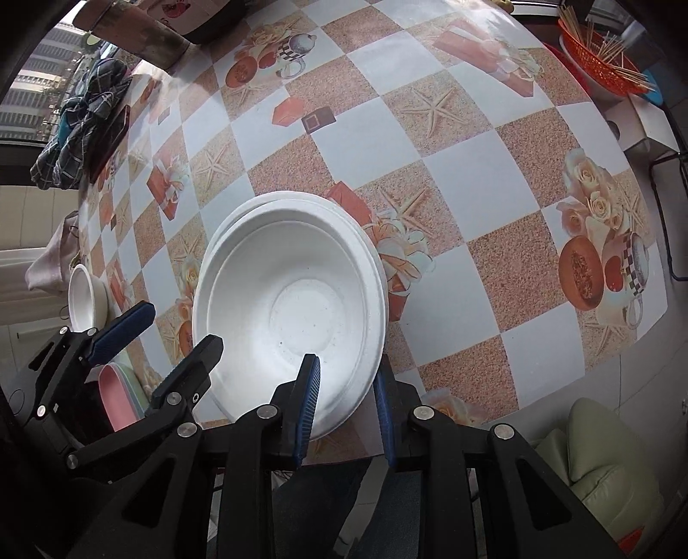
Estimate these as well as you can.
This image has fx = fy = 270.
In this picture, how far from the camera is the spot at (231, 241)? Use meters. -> 0.154
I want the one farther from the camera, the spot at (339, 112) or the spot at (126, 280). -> spot at (126, 280)
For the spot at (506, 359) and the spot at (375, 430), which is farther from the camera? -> spot at (375, 430)
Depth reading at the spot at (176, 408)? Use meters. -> 0.085
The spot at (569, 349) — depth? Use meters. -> 0.137
